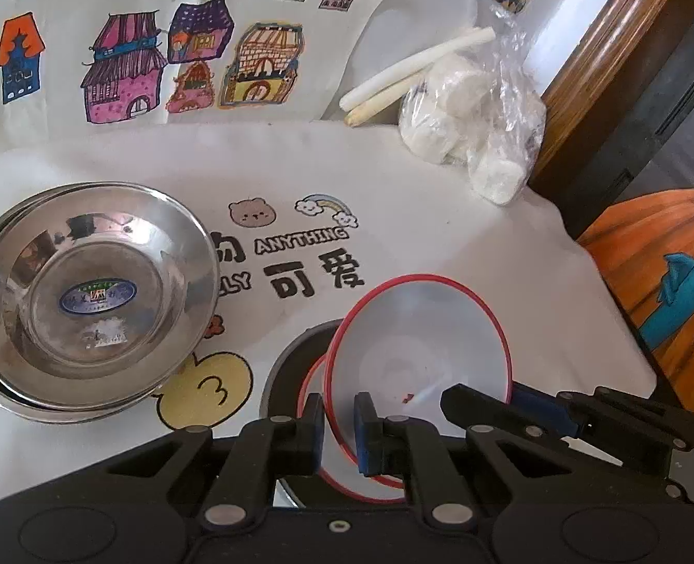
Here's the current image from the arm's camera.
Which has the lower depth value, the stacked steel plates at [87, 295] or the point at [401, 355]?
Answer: point at [401, 355]
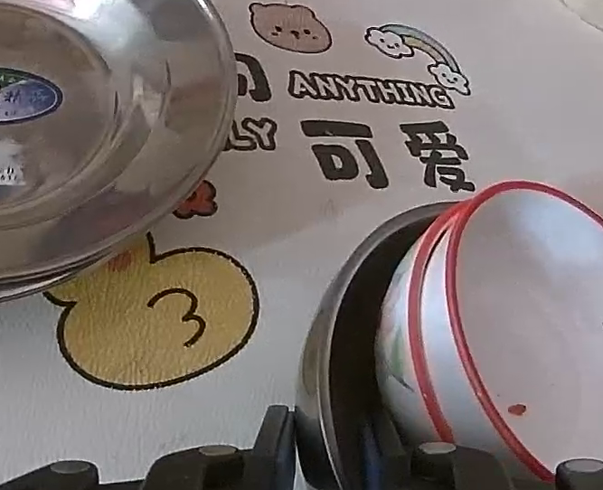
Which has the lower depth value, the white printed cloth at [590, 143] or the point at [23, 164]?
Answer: point at [23, 164]
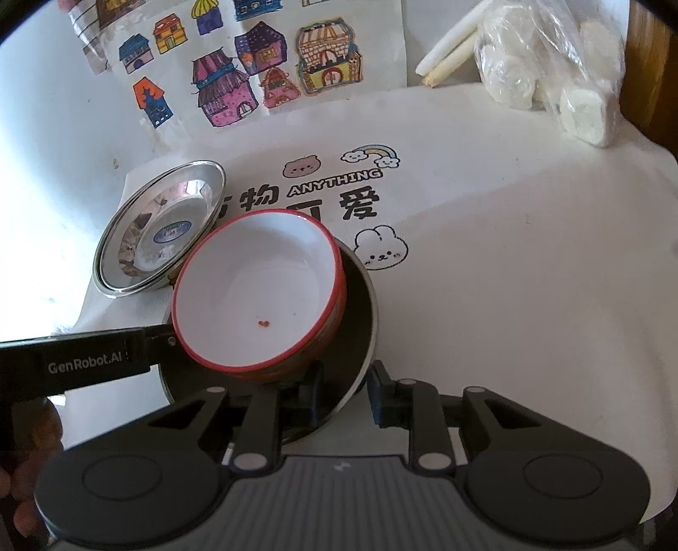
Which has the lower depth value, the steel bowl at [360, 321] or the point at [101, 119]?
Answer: steel bowl at [360, 321]
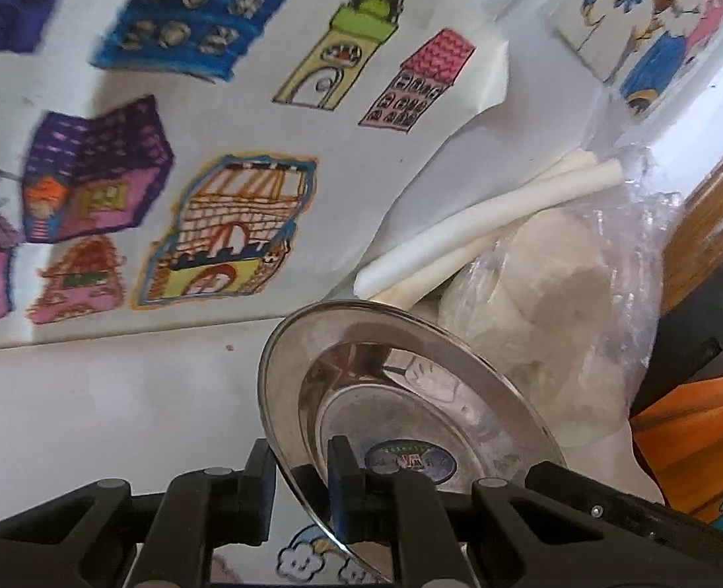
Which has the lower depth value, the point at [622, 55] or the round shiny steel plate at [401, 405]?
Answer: round shiny steel plate at [401, 405]
